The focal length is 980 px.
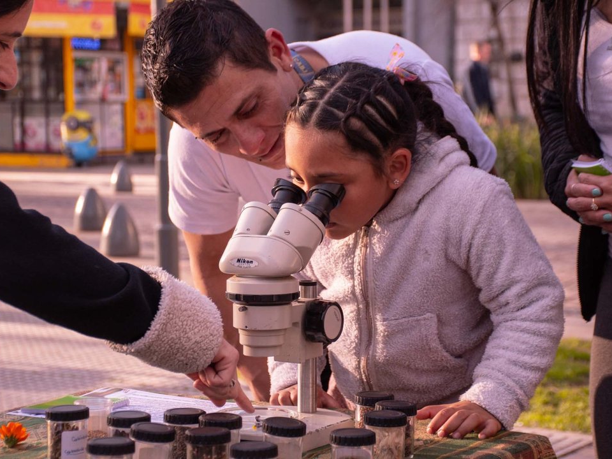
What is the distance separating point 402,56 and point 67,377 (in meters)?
3.50

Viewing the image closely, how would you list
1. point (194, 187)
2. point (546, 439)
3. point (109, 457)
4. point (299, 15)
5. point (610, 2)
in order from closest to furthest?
point (109, 457), point (546, 439), point (610, 2), point (194, 187), point (299, 15)

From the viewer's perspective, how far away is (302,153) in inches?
93.8

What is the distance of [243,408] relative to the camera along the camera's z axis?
7.40 ft

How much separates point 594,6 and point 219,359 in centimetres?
141

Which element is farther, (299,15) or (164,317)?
(299,15)

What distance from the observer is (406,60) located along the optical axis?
122 inches

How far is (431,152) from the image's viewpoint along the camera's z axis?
254 cm

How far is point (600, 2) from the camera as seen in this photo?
2.68 meters

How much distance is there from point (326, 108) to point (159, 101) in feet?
1.90

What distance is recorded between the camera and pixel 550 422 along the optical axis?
485 centimetres

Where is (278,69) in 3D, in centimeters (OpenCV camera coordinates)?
(-8, -46, 286)

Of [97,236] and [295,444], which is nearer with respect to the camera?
[295,444]

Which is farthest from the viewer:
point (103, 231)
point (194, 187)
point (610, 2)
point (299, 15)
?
point (299, 15)

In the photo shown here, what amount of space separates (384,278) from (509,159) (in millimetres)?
10059

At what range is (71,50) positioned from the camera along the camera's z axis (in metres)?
22.0

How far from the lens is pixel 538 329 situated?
7.57ft

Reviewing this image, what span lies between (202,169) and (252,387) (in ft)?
2.43

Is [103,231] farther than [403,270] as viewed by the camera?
Yes

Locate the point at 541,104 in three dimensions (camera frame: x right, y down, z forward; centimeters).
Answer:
(68, -36, 285)

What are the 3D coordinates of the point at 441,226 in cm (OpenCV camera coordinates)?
(34, -1, 244)

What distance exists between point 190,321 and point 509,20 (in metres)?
20.4

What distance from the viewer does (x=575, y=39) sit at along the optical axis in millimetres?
2647
